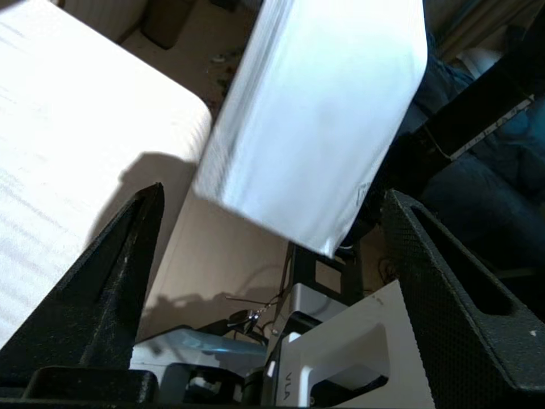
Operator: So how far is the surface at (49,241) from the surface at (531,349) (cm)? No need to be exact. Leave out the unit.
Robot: 23
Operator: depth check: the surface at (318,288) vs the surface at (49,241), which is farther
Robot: surface at (318,288)
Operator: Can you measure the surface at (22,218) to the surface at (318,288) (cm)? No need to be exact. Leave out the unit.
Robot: 48
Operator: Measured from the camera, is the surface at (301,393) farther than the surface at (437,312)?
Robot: Yes
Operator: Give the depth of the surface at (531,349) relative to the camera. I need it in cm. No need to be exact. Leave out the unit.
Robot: 7
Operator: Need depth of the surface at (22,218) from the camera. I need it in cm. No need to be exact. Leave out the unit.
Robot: 21
